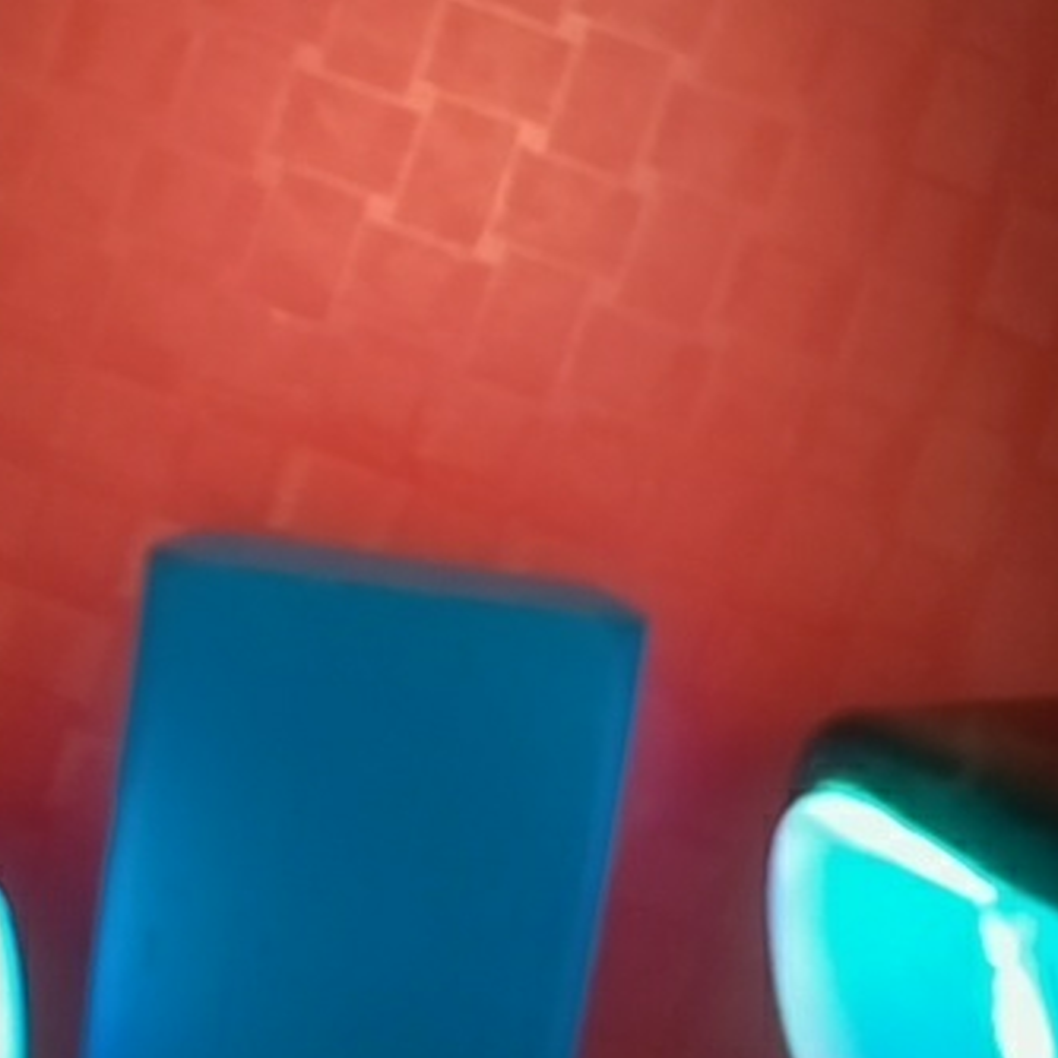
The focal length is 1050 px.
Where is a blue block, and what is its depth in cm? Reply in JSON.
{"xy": [346, 898], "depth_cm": 6.8}
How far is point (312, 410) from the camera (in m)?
0.085
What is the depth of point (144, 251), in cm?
8.5
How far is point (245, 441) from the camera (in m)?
0.085
